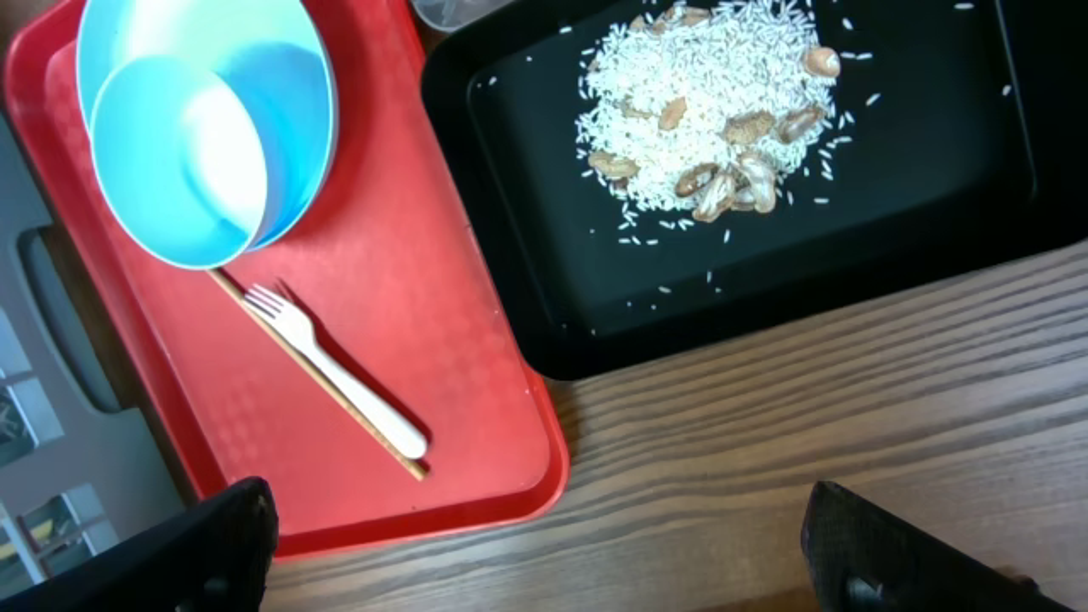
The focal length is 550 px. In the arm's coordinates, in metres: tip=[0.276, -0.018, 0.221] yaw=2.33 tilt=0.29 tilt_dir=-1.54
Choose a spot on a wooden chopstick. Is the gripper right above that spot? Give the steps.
Wooden chopstick: pixel (318, 376)
Where the gripper would land: (629, 274)
Offset right in the image ≈ -0.205 m
Offset up in the image ≈ -0.080 m
Image right, in the arm's axes = (cos(yaw), sin(yaw)) = (cos(2.33), sin(2.33)) = (-0.688, 0.725)
Image up, in the arm's axes = (-sin(yaw), cos(yaw)) = (-0.725, -0.688)
Move = offset right × image right + offset up × image up = -0.205 × (-0.688, 0.725) + (-0.080) × (-0.725, -0.688) = (0.199, -0.094) m
Goal = tip + move = (0.276, -0.018) + (0.199, -0.094) = (0.475, -0.112) m
Length of the move = √(0.199² + (-0.094)²) = 0.220 m
Lined up (within 0.02 m)? 0.220 ≥ 0.02, so no
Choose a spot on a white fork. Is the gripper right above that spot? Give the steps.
White fork: pixel (269, 306)
Where the gripper would land: (629, 274)
Offset right in the image ≈ -0.240 m
Offset up in the image ≈ -0.034 m
Image right, in the arm's axes = (cos(yaw), sin(yaw)) = (cos(2.33), sin(2.33)) = (-0.688, 0.725)
Image up, in the arm's axes = (-sin(yaw), cos(yaw)) = (-0.725, -0.688)
Move = offset right × image right + offset up × image up = -0.240 × (-0.688, 0.725) + (-0.034) × (-0.725, -0.688) = (0.190, -0.151) m
Goal = tip + move = (0.276, -0.018) + (0.190, -0.151) = (0.466, -0.169) m
Length of the move = √(0.190² + (-0.151)²) = 0.243 m
Lined up (within 0.02 m)? 0.243 ≥ 0.02, so no
